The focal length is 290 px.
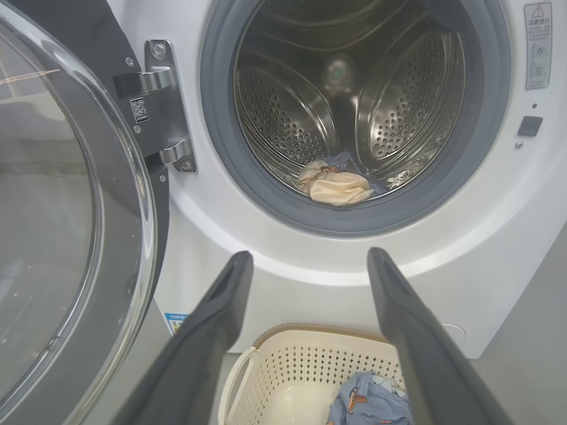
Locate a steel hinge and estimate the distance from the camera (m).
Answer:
(162,107), 0.311 m

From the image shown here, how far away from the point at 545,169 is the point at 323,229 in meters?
0.278

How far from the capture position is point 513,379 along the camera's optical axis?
1.623 feet

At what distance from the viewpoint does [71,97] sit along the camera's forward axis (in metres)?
0.168

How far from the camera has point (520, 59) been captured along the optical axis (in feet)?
0.841

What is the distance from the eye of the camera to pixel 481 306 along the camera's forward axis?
16.88 inches

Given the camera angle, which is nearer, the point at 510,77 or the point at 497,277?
the point at 510,77

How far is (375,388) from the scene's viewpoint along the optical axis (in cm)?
44.9

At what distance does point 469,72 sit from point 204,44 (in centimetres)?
28.1

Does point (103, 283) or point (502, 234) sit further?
point (502, 234)

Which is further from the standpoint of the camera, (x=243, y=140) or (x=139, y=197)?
(x=243, y=140)

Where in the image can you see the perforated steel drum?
(400, 107)

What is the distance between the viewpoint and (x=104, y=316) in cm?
24.1

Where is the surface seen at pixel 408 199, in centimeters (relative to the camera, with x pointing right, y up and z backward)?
(16.8, 1.8, -37.9)

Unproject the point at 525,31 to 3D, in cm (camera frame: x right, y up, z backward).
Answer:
(23.2, 17.5, -24.2)

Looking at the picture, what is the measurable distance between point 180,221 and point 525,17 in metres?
0.436

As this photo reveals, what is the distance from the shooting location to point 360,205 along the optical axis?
42.1 cm

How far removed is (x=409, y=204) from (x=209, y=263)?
0.935 feet

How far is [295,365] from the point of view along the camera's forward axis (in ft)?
1.654
